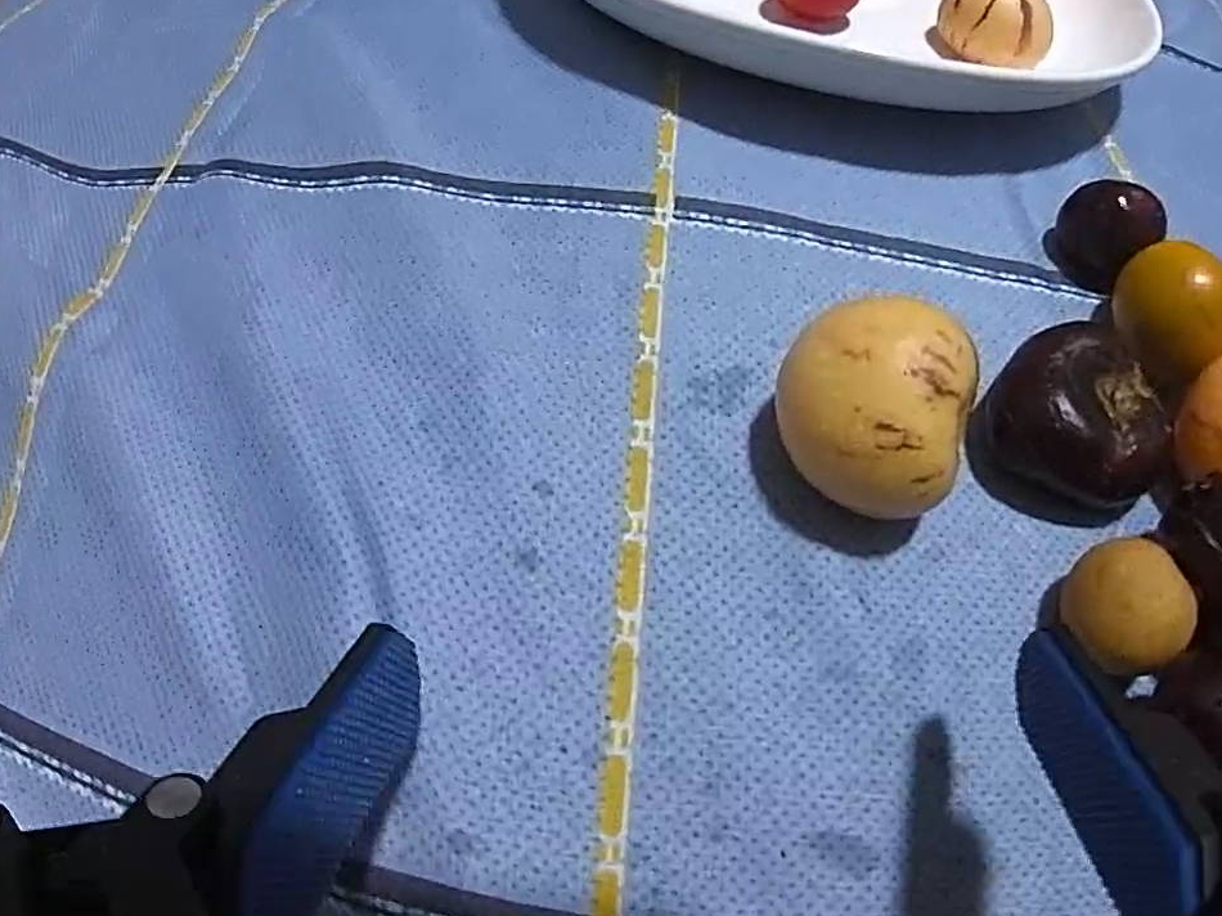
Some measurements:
the white plate depth estimate: 27 centimetres
the pale yellow fruit near (880,377) real width: 3 centimetres
range to the pale yellow fruit near (880,377): 14 centimetres
